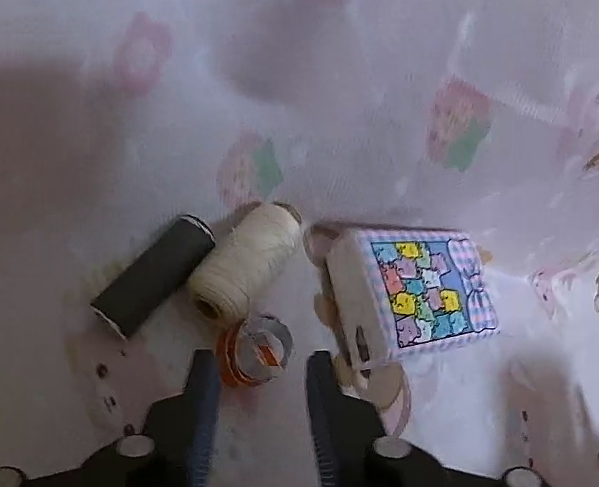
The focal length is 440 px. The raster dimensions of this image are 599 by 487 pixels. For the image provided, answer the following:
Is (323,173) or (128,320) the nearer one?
(128,320)

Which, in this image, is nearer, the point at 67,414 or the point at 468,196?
the point at 67,414

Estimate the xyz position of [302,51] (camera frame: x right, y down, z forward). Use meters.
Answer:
(0.002, -0.063, 0.135)

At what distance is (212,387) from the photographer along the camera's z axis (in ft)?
0.32

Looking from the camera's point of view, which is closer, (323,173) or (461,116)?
(461,116)

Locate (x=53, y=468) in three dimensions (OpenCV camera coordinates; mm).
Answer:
(-74, 70, 107)

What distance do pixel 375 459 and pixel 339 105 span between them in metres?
0.12

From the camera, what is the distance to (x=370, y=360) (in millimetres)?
163

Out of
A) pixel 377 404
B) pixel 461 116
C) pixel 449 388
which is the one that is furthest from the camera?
pixel 449 388

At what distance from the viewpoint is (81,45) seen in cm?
10.0

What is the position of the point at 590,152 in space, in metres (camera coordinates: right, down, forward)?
(0.121, -0.037, 0.150)

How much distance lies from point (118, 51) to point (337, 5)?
6.7cm

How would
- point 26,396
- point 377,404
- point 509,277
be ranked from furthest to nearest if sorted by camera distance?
point 509,277
point 377,404
point 26,396

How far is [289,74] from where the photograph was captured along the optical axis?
14.3 cm

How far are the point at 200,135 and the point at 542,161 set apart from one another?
0.14m

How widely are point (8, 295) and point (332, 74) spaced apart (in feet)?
0.43

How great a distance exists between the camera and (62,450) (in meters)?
0.11

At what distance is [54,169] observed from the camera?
0.408 ft

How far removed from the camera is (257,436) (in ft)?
0.47

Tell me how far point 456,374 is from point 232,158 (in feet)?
0.48

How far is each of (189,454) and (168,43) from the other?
0.12 m

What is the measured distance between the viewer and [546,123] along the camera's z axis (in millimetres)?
144

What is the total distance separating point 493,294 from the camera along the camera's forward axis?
24.0cm
